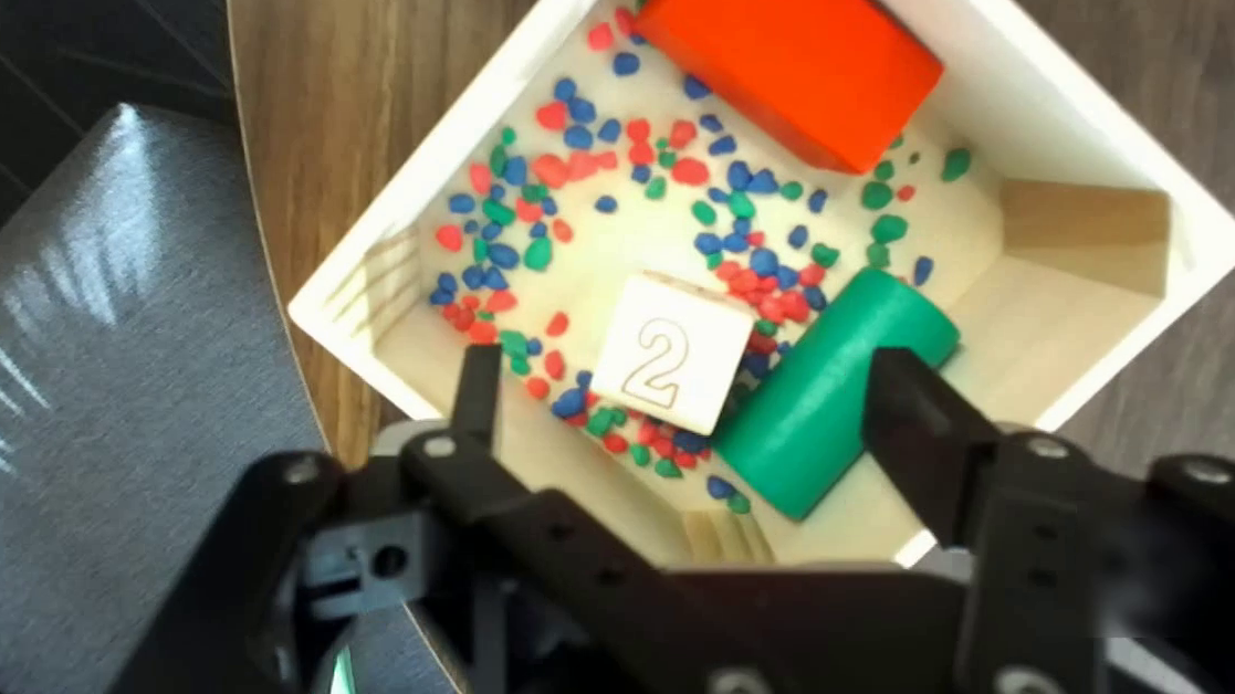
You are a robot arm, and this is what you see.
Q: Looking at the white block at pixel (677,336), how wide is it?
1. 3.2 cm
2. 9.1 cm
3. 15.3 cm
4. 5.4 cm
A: 1. 3.2 cm
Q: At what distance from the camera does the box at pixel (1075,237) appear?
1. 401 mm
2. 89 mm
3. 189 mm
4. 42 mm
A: 3. 189 mm
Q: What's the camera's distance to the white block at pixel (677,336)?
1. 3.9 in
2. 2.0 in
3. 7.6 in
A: 3. 7.6 in
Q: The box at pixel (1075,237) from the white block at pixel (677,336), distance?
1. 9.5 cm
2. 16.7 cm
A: 1. 9.5 cm
